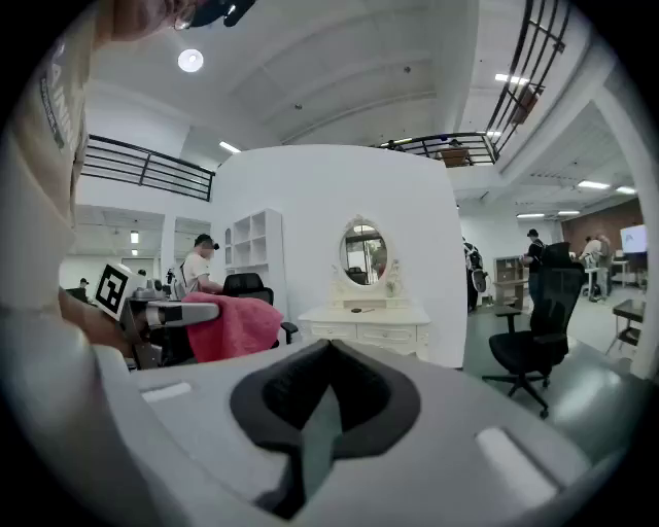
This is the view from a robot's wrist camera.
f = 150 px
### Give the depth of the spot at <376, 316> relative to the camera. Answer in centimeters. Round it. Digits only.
111

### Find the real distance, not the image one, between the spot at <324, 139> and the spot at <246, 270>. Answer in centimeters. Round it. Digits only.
495

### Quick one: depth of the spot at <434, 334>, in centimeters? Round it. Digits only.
121

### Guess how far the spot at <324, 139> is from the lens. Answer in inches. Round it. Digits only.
173

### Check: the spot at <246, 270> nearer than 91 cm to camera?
No.

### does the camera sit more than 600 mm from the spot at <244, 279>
Yes.

